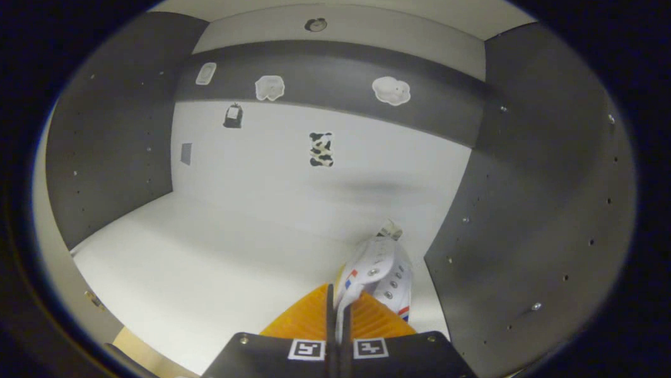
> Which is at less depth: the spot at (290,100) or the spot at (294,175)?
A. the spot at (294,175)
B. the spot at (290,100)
B
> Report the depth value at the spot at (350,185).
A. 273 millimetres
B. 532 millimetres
A
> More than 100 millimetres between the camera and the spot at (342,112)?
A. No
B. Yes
B
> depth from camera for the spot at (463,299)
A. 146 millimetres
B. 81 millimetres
A
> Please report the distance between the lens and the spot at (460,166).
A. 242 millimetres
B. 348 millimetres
A
